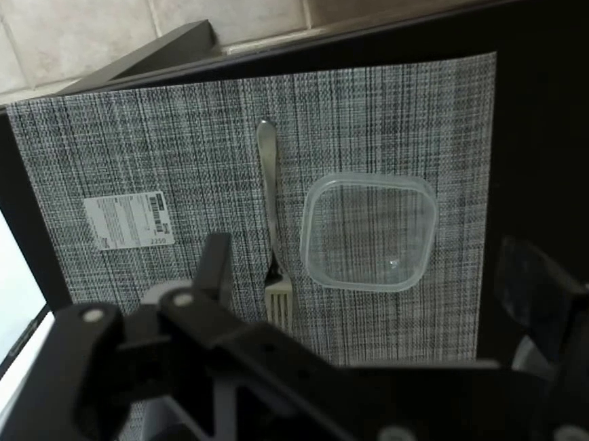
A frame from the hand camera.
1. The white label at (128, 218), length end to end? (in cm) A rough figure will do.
6 cm
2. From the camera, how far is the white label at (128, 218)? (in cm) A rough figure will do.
37 cm
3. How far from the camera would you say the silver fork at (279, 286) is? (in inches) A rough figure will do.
15 in
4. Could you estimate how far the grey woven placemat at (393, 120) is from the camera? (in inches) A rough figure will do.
13 in
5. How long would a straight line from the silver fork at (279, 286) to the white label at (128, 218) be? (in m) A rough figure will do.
0.13 m
